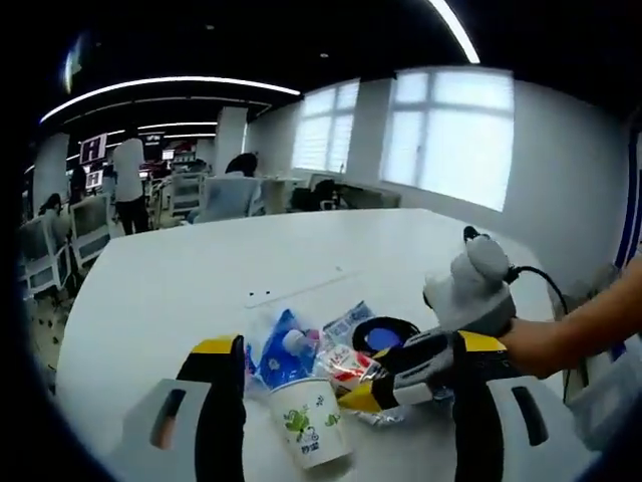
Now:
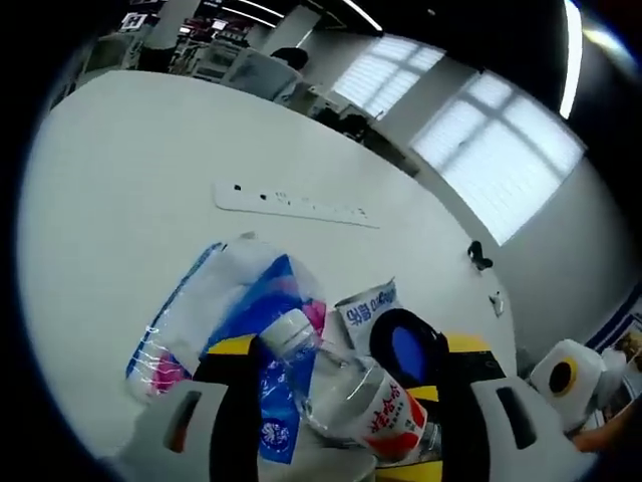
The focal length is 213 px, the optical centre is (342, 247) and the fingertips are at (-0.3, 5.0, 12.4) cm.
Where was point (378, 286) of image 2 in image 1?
[349, 311]
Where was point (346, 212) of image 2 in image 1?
[334, 271]
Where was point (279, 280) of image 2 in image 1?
[285, 323]
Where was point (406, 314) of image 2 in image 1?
[382, 319]
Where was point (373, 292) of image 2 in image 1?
[346, 315]
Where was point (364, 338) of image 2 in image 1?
[346, 341]
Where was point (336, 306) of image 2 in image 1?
[324, 329]
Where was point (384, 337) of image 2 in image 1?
[361, 336]
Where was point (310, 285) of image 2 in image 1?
[307, 322]
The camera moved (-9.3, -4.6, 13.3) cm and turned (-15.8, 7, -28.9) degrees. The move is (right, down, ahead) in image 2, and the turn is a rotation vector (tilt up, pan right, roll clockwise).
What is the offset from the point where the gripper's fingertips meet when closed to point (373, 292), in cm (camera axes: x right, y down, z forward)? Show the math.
Match in image 1: (346, 315)
Lens distortion: small
Corrected for the turn = (346, 315) rotated by (15.8, -7, 28.9) degrees = (303, 244)
Parallax in x = 303 - 373 = -70 px
Pixels from centre = 303 - 342 = -39 px
Depth = (focal length · move right - pixels from centre · move ahead) / parallax = (213 · (-9.3) - (-39) · 13.3) / (-70) = (-1980.9 - (-518.7)) / (-70) = -1462.2 / (-70) = 20.9 cm
Right of the camera ≈ 3.2 cm
Down from the camera ≈ 4.5 cm
Offset = (right, down, depth) - fingertips = (3.2, 4.5, 20.9) - (-0.3, 5.0, 12.4) = (3.5, -0.5, 8.5) cm
Between the fingers? no
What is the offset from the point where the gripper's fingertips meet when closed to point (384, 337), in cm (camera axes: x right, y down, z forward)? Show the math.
Match in image 1: (361, 336)
Lens distortion: too large to triangulate
Depth by eye ≈ 18.6 cm
Right of the camera ≈ 4.0 cm
Down from the camera ≈ 8.6 cm
Offset = (right, down, depth) - fingertips = (4.0, 8.6, 18.6) - (-0.3, 5.0, 12.4) = (4.3, 3.6, 6.2) cm
Between the fingers? no
